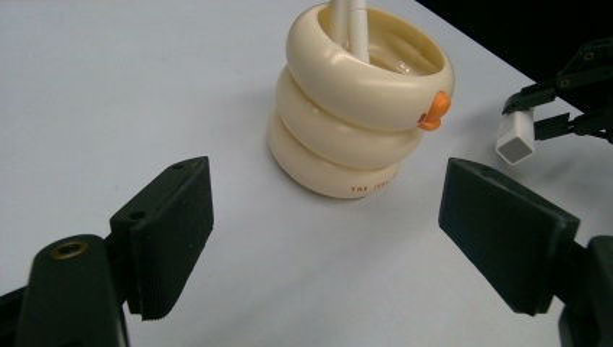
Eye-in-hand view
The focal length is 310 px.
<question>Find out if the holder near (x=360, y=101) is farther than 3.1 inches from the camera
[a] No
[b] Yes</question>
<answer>[b] Yes</answer>
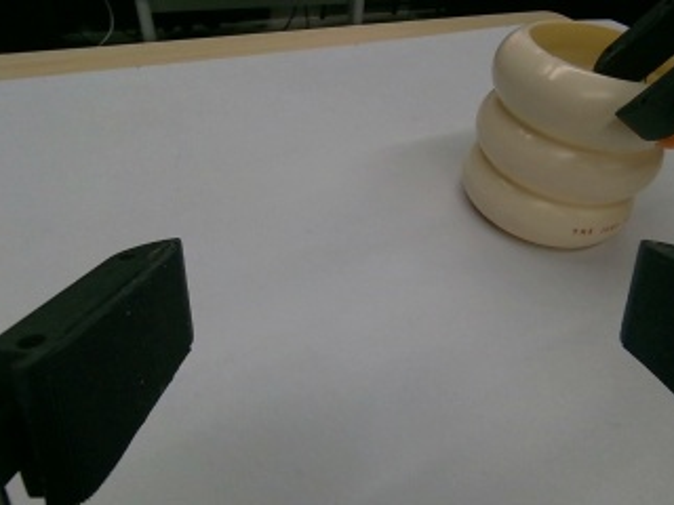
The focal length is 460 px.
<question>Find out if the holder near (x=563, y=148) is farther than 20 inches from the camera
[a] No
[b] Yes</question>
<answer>[a] No</answer>
